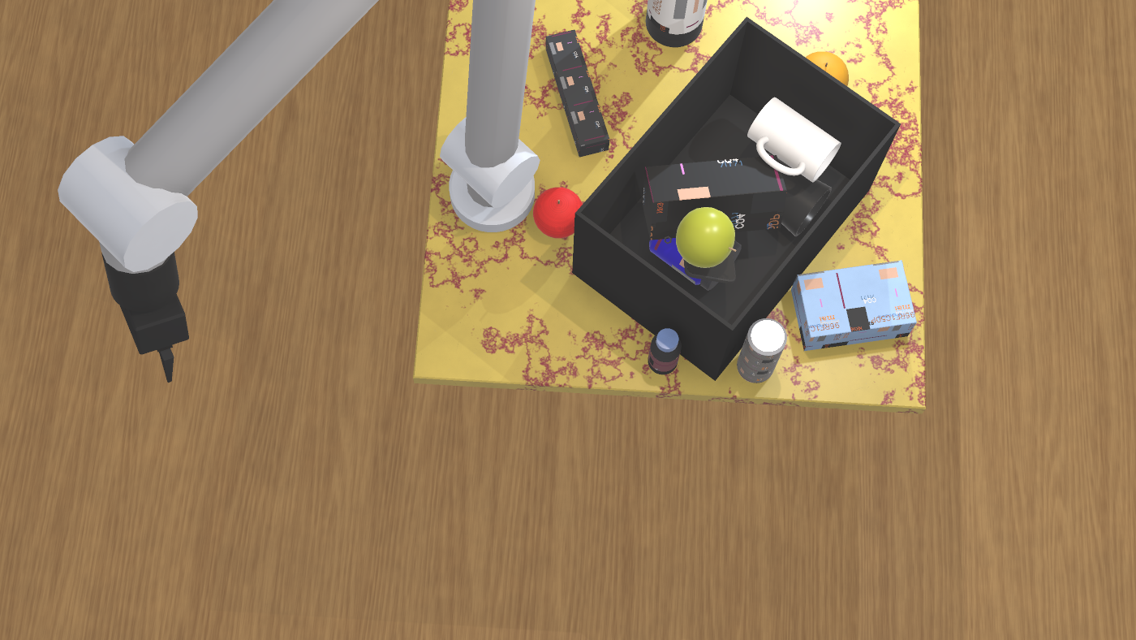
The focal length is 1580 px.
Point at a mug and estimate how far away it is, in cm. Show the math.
Position in the image: (792, 141)
Edges: (755, 119), (825, 168)
Span in the image = sqrt((825 - 755)^2 + (168 - 119)^2) = 85 px
True span ≈ 11.8 cm
Distance = focal length * true span / span in the image = 1580 * 11.8 / 85 = 219.3 cm
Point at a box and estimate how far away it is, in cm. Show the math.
Position in the image: (716, 188)
Edges: (642, 204), (786, 190)
Span in the image = sqrt((786 - 642)^2 + (204 - 190)^2) = 145 px
True span ≈ 19.6 cm
Distance = focal length * true span / span in the image = 1580 * 19.6 / 145 = 213.6 cm
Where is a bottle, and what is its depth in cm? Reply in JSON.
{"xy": [664, 352], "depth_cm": 216.4}
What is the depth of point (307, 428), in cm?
310.3
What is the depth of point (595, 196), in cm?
209.7
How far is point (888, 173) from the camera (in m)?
2.35
